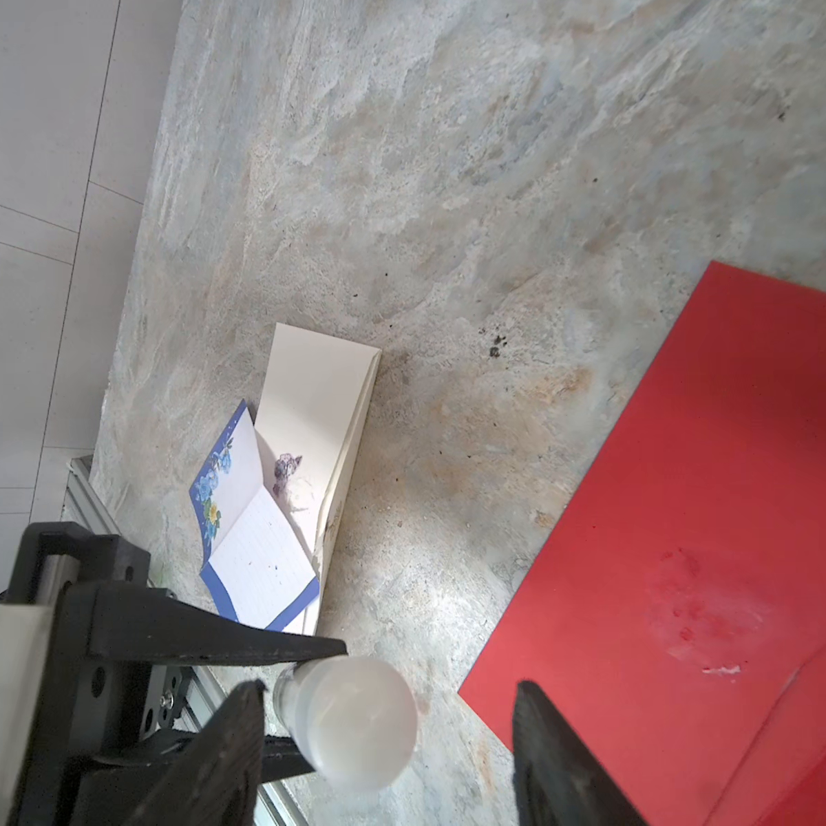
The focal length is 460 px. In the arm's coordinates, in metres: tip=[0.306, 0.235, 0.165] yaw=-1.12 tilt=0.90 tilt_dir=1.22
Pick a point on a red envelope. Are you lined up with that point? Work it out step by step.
Red envelope: pixel (819, 483)
Spot straight below the gripper: (591, 602)
Offset right in the image ≈ 0.078 m
Offset up in the image ≈ 0.047 m
Image right, in the arm's axes = (cos(yaw), sin(yaw)) = (cos(-1.12), sin(-1.12)) = (0.436, -0.900)
Image up, in the arm's axes = (-sin(yaw), cos(yaw)) = (0.900, 0.436)
Move = offset right * image right + offset up * image up = 0.078 * (0.436, -0.900) + 0.047 * (0.900, 0.436) = (0.076, -0.050) m
Goal = tip + move = (0.306, 0.235) + (0.076, -0.050) = (0.382, 0.185) m
Distance to move = sqrt(0.076^2 + (-0.050)^2) = 0.091 m
Lined up (within 0.02 m)? 0.091 >= 0.02, so no
